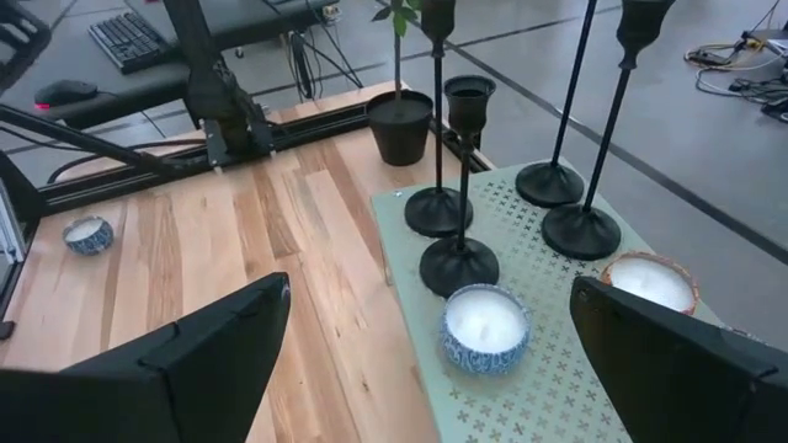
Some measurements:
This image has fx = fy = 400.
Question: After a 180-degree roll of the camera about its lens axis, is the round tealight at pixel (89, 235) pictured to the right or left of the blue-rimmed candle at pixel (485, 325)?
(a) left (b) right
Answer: (b)

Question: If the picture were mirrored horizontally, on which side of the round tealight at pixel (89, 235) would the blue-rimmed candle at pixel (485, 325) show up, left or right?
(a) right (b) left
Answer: (b)

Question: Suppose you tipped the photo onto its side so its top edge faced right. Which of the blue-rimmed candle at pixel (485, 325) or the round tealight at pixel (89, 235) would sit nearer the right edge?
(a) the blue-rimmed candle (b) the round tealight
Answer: (b)

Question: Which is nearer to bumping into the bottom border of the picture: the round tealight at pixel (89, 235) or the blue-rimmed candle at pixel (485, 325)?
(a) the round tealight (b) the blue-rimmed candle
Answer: (b)

